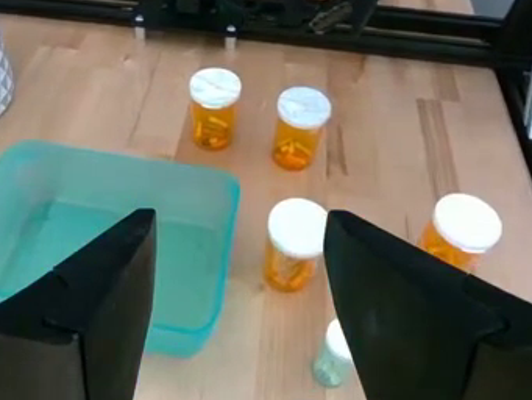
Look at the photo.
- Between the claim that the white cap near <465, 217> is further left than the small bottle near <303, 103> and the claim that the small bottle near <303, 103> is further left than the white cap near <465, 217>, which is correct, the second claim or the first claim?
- The second claim.
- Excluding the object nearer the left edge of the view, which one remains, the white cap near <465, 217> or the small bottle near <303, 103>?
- The white cap.
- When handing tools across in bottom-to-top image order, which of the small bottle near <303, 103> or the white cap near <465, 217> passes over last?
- The small bottle.
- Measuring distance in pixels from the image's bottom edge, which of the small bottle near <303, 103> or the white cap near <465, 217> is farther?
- The small bottle.
